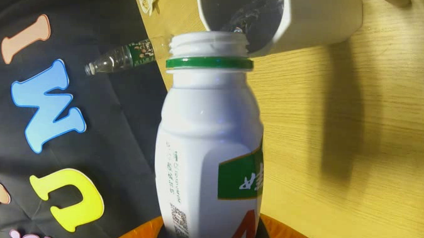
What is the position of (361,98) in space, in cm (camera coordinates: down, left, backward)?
(-2.9, -16.1, -17.9)

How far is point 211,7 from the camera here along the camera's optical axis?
153 mm

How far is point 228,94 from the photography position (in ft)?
0.28

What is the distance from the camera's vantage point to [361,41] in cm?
15.1

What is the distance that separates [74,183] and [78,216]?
184mm

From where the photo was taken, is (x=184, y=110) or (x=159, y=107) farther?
(x=159, y=107)

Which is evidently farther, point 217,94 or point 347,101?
point 347,101

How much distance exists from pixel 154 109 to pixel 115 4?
0.58 metres

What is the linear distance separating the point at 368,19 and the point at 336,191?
0.879 ft

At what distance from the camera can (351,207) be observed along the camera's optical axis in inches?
9.00

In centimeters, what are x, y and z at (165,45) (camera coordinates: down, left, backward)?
(-19.3, 10.6, -43.3)

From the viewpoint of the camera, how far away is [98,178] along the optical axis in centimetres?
68.9

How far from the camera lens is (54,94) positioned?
0.64m

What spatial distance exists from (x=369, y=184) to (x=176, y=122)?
262 mm

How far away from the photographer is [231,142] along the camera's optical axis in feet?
0.27

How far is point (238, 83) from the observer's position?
0.09 meters
